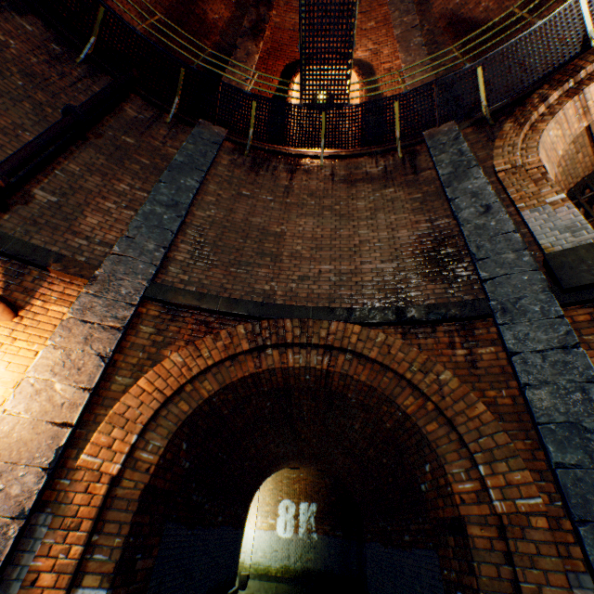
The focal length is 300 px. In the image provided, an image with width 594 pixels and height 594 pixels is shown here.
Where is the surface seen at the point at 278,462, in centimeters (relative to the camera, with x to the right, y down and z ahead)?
(-74, 680, 1220)

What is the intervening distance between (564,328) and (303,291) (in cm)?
333

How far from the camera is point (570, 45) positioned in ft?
18.4

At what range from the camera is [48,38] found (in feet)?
19.0

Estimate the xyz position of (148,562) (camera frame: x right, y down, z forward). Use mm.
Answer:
(-1624, 2899, 3238)

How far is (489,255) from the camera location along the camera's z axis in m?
4.32

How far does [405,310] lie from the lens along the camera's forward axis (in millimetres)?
4305

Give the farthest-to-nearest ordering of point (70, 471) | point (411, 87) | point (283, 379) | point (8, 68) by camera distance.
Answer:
point (411, 87) → point (8, 68) → point (283, 379) → point (70, 471)

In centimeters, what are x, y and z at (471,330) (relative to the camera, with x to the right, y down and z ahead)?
(233, 45, 395)

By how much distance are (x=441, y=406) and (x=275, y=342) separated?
2184 mm

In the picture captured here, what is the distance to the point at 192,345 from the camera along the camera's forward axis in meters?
3.94

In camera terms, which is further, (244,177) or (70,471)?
(244,177)

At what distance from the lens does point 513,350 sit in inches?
136

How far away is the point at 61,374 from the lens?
3.28 metres

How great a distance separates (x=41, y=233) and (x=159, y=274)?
1627 mm

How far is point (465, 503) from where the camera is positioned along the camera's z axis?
9.61ft

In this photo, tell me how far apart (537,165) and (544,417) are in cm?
441

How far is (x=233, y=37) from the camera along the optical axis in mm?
8852

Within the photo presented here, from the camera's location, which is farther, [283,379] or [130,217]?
[130,217]

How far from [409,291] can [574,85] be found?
525 cm

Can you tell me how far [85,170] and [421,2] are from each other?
10.2 metres

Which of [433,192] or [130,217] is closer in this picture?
[130,217]

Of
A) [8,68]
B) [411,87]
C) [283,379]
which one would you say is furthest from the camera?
[411,87]
